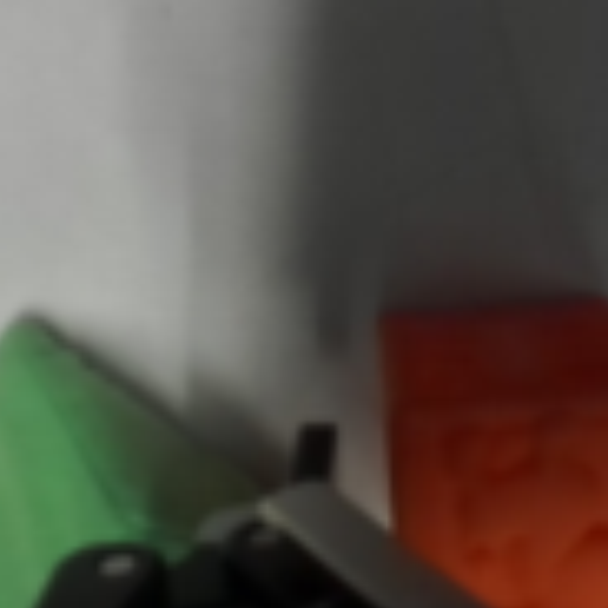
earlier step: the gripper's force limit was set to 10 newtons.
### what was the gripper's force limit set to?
it was set to 10 newtons.

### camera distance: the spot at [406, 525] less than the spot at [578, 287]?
Yes.

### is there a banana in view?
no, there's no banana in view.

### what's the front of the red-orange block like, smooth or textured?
it's textured, with a raised or carved-looking pattern on it.

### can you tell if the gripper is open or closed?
not for sure, since only part of the gripper shows at the bottom and it's blurry.

